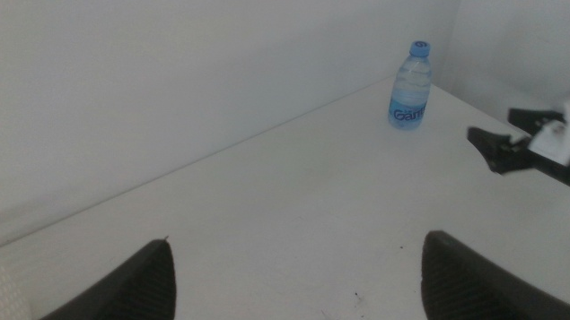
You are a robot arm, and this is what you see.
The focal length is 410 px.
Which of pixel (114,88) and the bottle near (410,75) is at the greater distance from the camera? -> the bottle near (410,75)
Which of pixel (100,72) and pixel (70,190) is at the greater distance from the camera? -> pixel (70,190)
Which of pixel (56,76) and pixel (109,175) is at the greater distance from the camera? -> pixel (109,175)
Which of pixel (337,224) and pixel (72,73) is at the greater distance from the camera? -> pixel (337,224)
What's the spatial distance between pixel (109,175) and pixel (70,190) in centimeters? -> 6.1 cm
